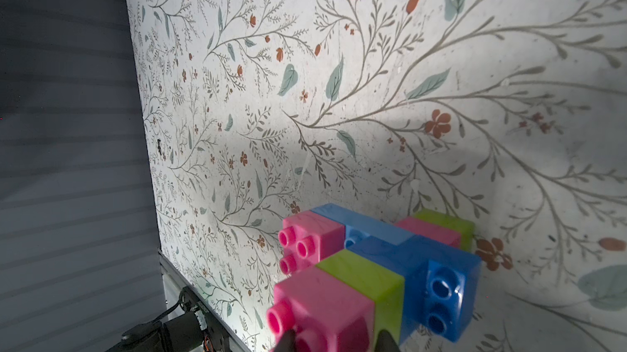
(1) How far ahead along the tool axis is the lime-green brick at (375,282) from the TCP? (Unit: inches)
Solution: Approximately 0.6 inches
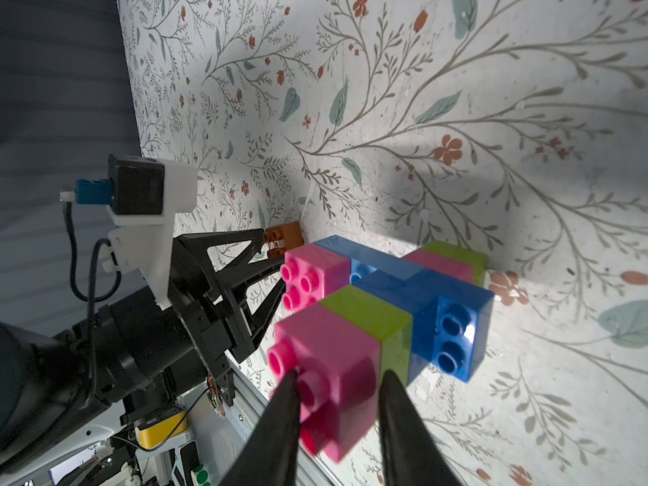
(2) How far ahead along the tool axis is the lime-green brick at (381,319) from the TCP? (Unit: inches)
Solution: Approximately 0.6 inches
